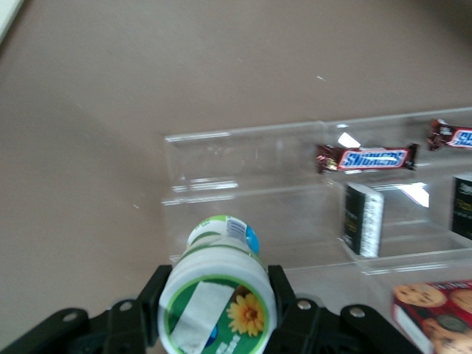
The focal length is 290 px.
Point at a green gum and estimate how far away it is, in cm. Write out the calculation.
Location: (216, 306)
Opposite edges: (165, 284), (270, 284)
Size in pixels = 270 − 165 = 105 px
Physical size ≈ 4.5 cm
Distance from the camera = focal length × physical size ÷ size in pixels = 290 × 4.5 ÷ 105 = 12.4 cm
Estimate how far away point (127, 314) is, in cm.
10.0
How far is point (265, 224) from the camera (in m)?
0.459
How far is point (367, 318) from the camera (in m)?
0.095
